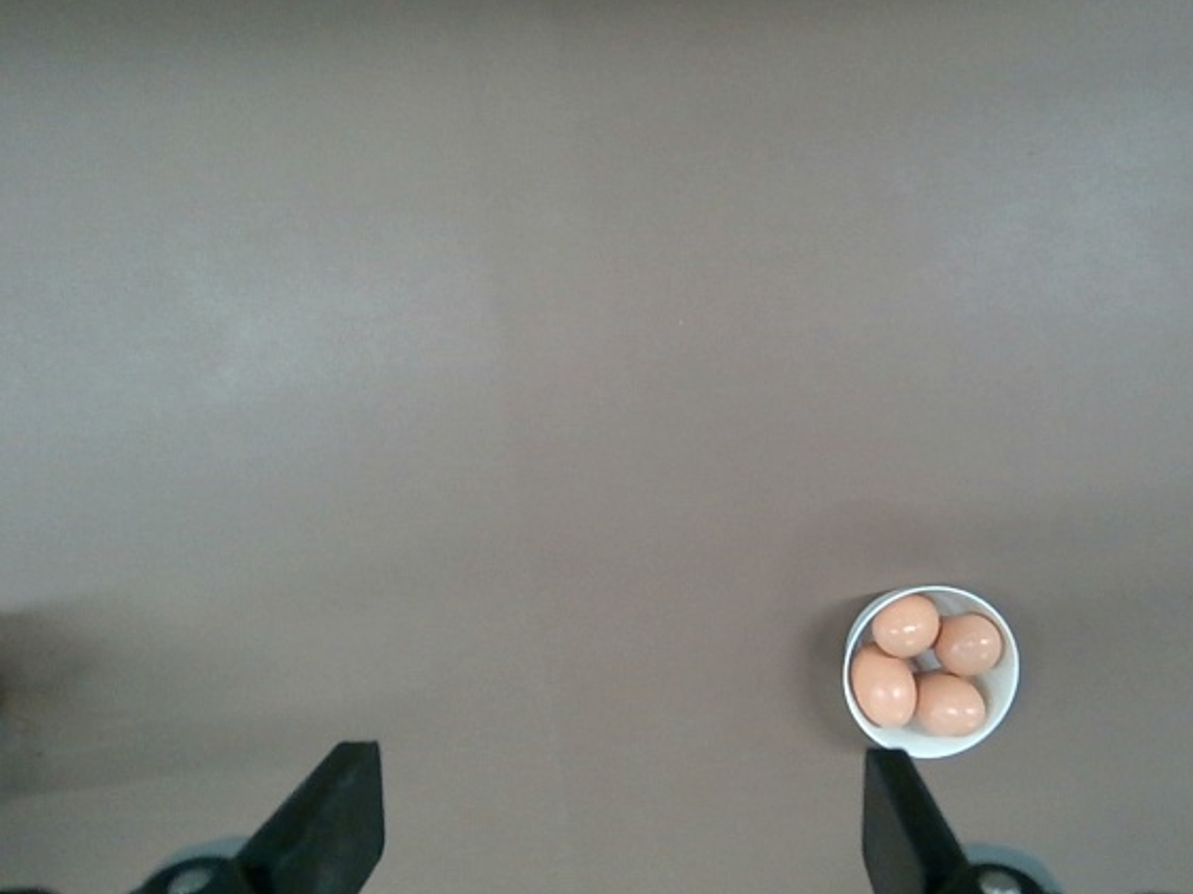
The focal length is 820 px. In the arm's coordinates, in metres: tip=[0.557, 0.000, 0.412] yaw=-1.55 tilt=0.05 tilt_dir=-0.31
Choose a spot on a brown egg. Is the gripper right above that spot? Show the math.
Brown egg: at (949, 708)
Spot straight below the gripper: (654, 511)
Offset right in the image ≈ 0.192 m
Offset up in the image ≈ -0.127 m
Image right, in the arm's axes = (cos(yaw), sin(yaw)) = (cos(-1.55), sin(-1.55)) = (0.021, -1.000)
Image up, in the arm's axes = (-sin(yaw), cos(yaw)) = (1.000, 0.021)
Move = offset right × image right + offset up × image up = 0.192 × (0.021, -1.000) + (-0.127) × (1.000, 0.021) = (-0.123, -0.195) m
New position = tip + move = (0.557, 0.000) + (-0.123, -0.195) = (0.434, -0.195) m
Distance to move = √((-0.123)² + (-0.195)²) = 0.231 m
Lined up (within 0.02 m)? 0.231 ≥ 0.02, so no
